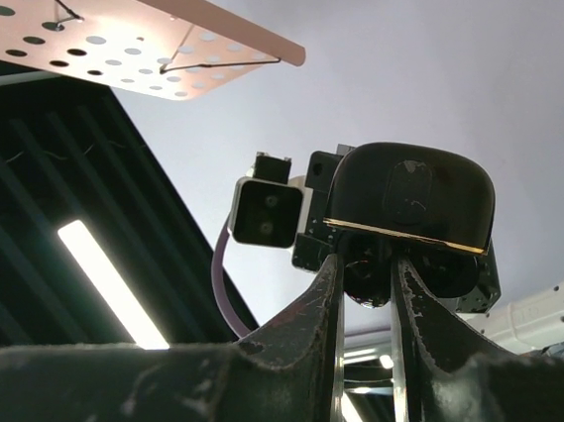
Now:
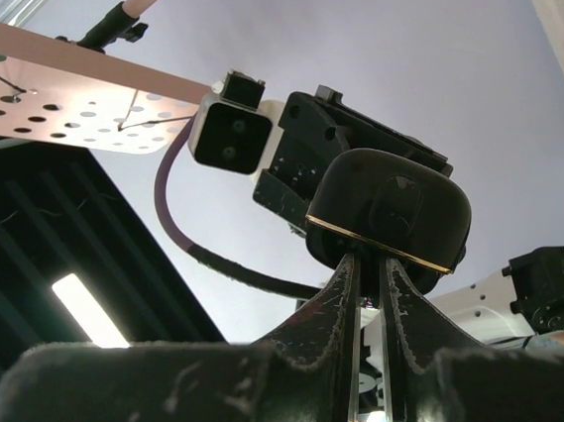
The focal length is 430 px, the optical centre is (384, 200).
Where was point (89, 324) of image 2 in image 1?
[93, 271]
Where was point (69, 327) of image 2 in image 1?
[74, 272]
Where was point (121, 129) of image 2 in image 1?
[163, 71]
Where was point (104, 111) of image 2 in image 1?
[150, 49]
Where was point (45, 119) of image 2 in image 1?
[85, 53]
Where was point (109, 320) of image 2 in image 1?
[114, 269]
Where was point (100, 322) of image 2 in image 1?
[105, 271]
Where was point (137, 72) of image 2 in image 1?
[196, 7]
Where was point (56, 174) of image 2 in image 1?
[63, 116]
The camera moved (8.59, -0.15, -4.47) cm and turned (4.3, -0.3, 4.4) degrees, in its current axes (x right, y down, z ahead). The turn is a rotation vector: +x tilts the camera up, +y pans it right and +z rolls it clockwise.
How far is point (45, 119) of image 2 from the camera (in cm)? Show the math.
In image 1: (85, 53)
Lens distortion: too large to triangulate
Estimated depth ≈ 56.1 cm
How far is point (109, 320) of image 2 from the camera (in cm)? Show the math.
In image 1: (114, 269)
Lens distortion: small
With the camera's turn undone = (114, 269) rotated by (-4.3, 0.3, -4.4) degrees = (120, 323)
Parallax in x = 120 − 109 = 11 px
Pixels from centre = 120 − 384 = -264 px
Depth = (focal length × move right − pixels from centre × move ahead) ÷ parallax = (430 × 8.59 − (-264) × (-4.47)) ÷ 11 = (3693.7 − 1180.08) ÷ 11 = 2513.62 ÷ 11 = 228.5 cm
